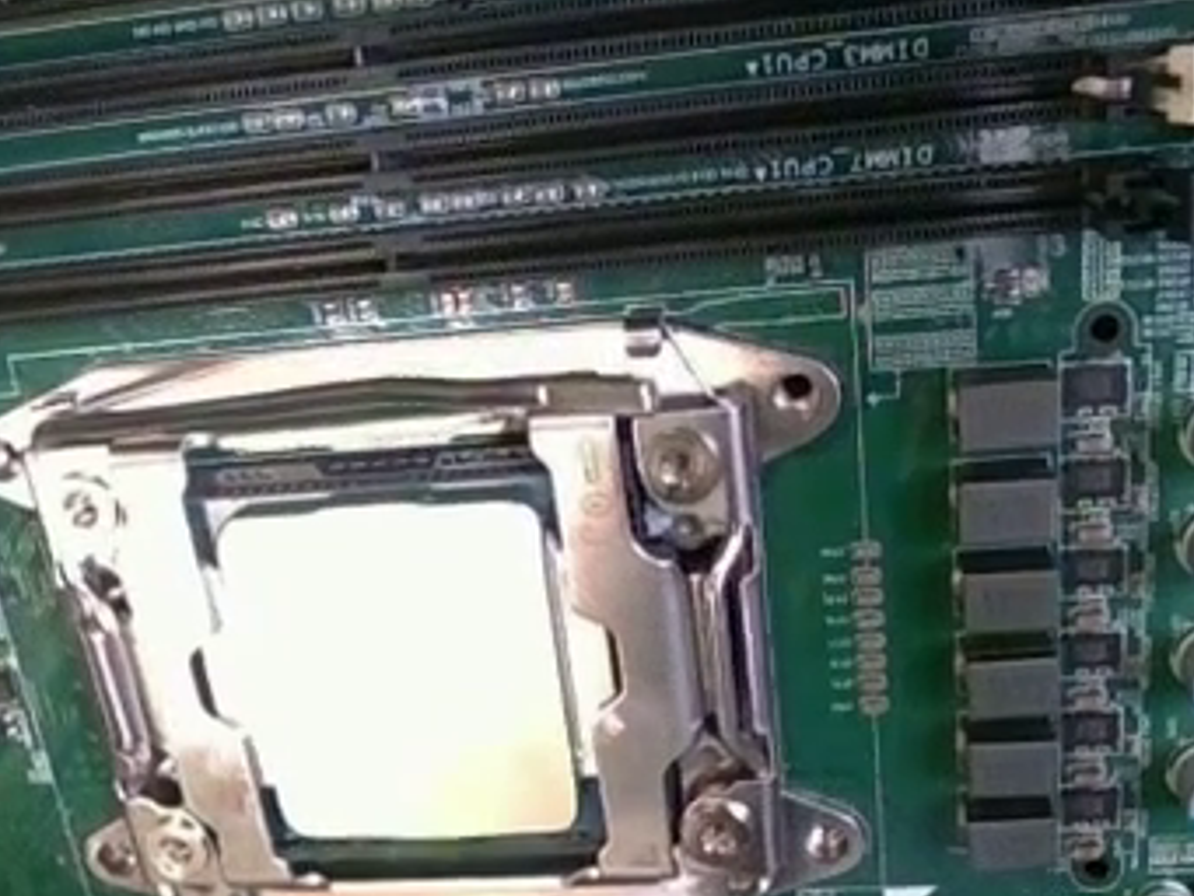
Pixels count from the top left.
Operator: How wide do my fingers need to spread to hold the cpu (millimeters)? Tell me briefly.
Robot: Around 44 mm, I'd say.
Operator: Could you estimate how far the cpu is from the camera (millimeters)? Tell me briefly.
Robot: Maybe 161 mm.
